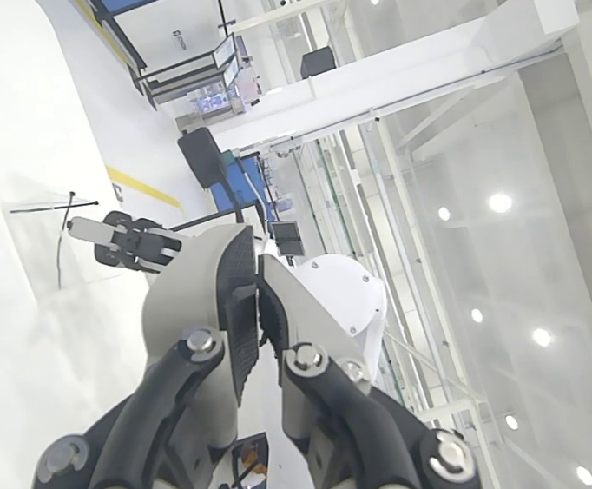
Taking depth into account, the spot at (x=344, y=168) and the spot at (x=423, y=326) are 2.0m apart.
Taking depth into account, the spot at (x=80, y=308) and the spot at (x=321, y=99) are 2.6m apart.
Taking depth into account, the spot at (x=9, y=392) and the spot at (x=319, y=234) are 4.6m apart.
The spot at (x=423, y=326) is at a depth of 4.7m.
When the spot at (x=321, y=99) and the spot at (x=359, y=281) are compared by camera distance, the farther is the spot at (x=321, y=99).
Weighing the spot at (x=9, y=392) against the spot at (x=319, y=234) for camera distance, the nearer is the spot at (x=9, y=392).
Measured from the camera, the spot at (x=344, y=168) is 4.7m away.
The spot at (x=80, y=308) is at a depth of 0.4m.
